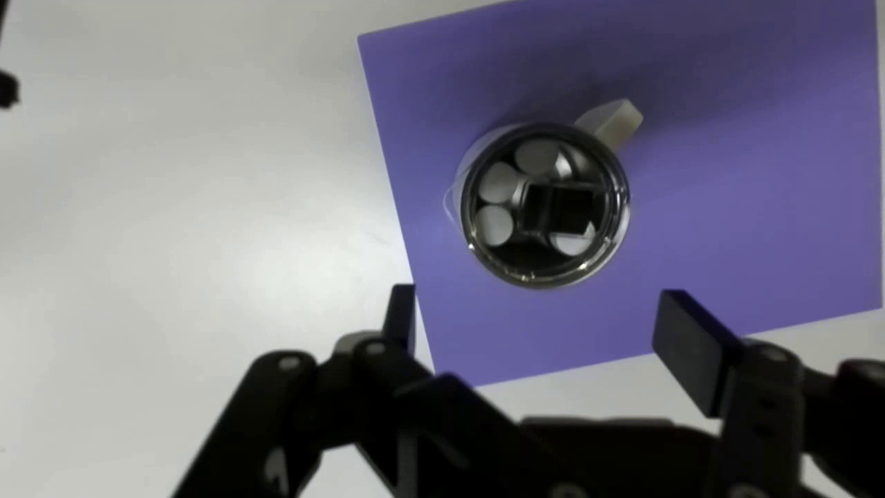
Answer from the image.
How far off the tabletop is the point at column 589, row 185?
9.6cm
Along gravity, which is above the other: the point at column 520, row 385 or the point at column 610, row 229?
the point at column 610, row 229
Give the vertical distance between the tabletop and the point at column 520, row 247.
9.2cm
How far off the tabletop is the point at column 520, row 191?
9.0cm
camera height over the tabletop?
35.0cm
